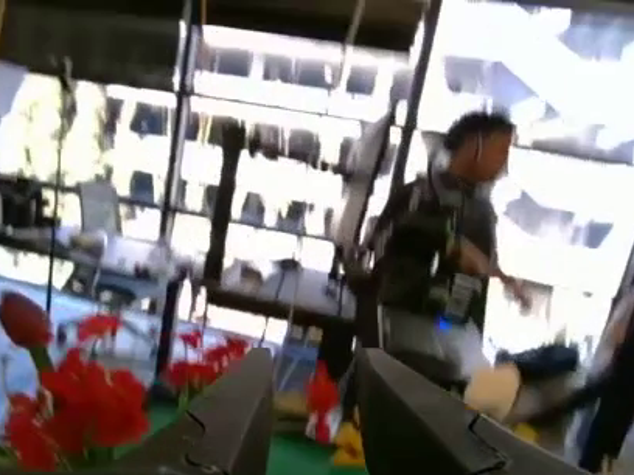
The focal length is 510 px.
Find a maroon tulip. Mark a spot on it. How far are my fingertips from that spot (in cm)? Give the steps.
Where the fingertips would meet: at (317, 372), depth ~ 11.0 cm
Maroon tulip: at (25, 323), depth ~ 36.9 cm
Ahead = object depth - fingertip depth = 36.9 - 11.0 = 25.9 cm
Right of the fingertips ~ -19.1 cm
Down from the fingertips ~ 1.0 cm
Distance = sqrt(ahead**2 + right**2 + down**2) = sqrt(25.9**2 + (-19.1)**2 + 1.0**2) = 32.2 cm
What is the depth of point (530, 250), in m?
3.27
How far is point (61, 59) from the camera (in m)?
3.53
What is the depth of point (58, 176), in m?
3.68
